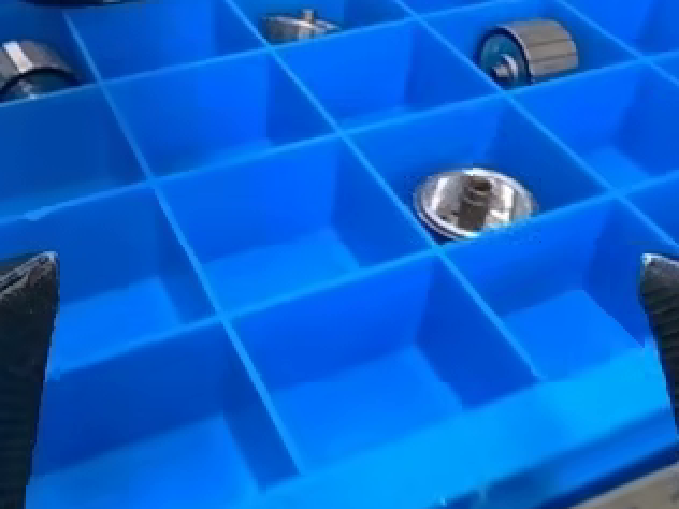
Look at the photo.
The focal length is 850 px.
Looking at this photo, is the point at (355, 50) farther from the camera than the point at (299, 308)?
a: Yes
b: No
a: Yes
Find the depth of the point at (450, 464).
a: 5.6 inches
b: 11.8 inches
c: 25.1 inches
a: 5.6 inches
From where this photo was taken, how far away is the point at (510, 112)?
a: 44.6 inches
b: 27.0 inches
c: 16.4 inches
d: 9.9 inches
d: 9.9 inches
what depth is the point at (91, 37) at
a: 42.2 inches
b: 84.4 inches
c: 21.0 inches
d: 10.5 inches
d: 10.5 inches
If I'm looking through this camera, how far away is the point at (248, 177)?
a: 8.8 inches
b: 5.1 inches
a: 8.8 inches
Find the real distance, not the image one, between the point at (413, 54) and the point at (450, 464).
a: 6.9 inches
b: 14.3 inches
a: 6.9 inches
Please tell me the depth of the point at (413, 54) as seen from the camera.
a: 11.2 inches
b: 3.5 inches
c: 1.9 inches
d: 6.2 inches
a: 11.2 inches
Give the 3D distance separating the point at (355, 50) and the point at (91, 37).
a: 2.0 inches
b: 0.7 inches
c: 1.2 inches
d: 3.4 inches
d: 3.4 inches
